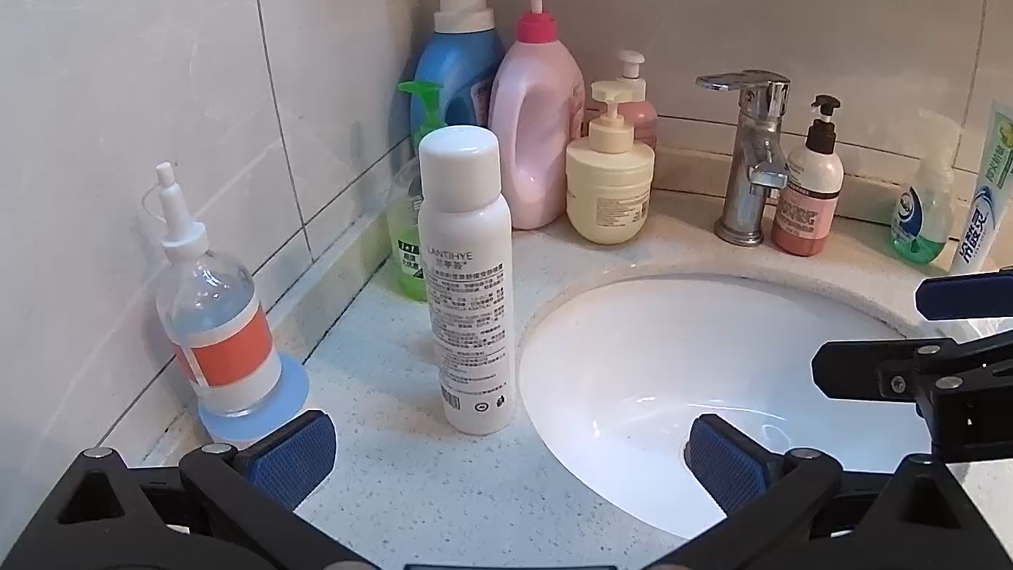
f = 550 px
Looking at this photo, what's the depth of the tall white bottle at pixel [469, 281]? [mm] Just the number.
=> 274
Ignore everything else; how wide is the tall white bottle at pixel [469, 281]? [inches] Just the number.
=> 1.8
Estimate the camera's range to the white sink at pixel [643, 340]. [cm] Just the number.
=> 43.2
